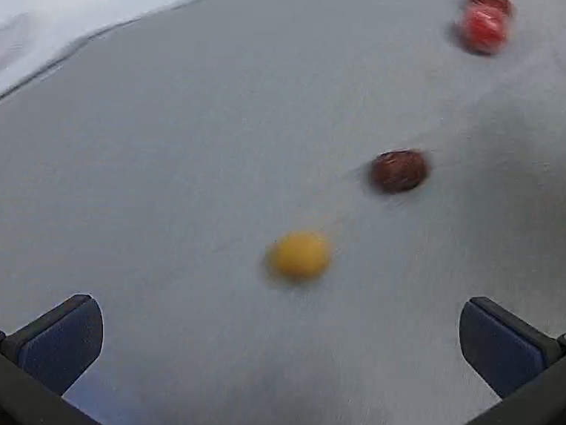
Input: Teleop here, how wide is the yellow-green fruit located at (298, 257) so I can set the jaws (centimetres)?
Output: My estimate is 3.2 cm.
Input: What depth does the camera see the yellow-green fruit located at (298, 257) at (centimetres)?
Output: Maybe 27.1 cm.
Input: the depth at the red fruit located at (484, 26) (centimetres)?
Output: Roughly 33.8 cm.
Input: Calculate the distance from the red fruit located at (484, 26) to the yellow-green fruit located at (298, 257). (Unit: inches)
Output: roughly 7.7 in
